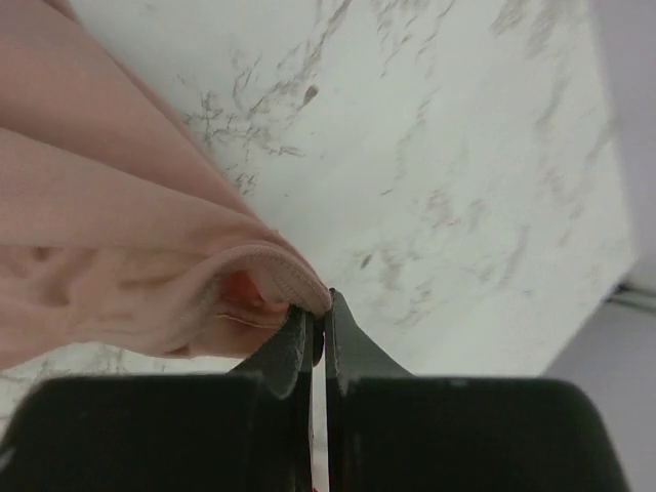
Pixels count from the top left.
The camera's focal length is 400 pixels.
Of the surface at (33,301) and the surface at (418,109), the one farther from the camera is the surface at (418,109).
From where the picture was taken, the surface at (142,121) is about 19 centimeters away.
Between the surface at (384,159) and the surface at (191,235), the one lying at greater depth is the surface at (384,159).
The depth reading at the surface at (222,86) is 24 centimeters.
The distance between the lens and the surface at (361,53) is 28 centimeters.
